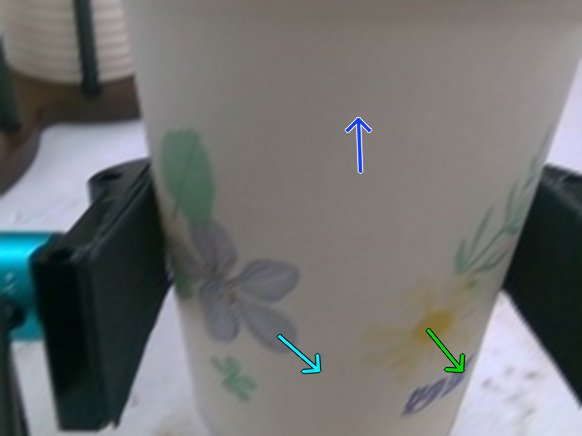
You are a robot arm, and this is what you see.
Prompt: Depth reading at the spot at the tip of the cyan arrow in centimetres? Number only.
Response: 8

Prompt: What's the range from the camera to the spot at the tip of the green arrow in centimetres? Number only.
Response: 9

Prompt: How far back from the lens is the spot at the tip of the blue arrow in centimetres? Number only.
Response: 6

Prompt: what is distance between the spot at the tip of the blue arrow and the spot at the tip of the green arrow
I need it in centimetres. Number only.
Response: 5

